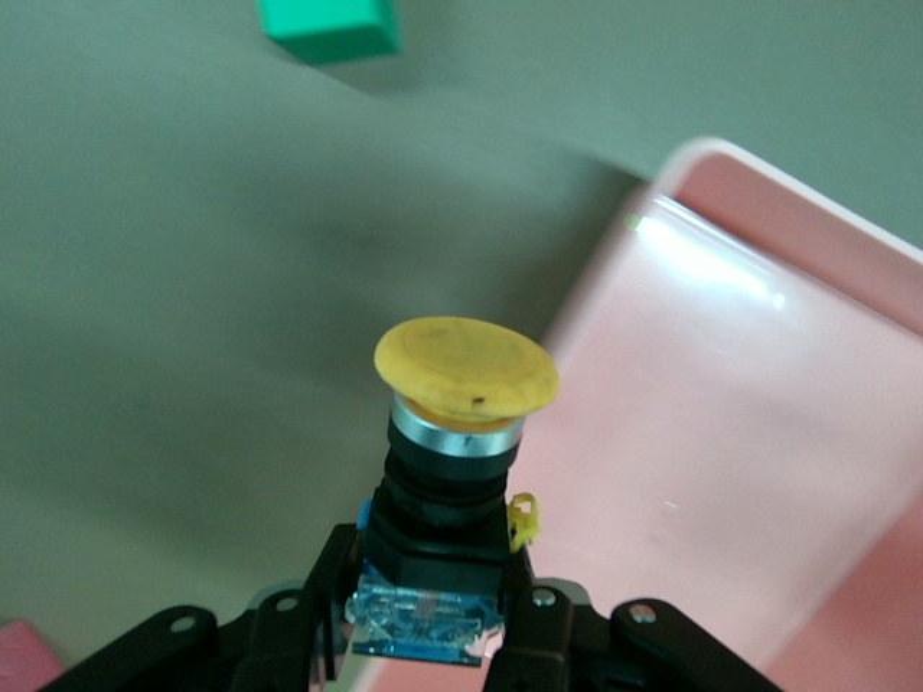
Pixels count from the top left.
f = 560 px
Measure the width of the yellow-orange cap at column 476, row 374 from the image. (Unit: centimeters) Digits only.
4
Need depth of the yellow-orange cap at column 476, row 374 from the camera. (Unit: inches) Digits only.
5
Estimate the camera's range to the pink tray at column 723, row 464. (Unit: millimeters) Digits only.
318
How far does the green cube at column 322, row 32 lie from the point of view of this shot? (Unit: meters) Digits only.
0.24
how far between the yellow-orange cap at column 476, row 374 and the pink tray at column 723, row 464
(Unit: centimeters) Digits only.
25
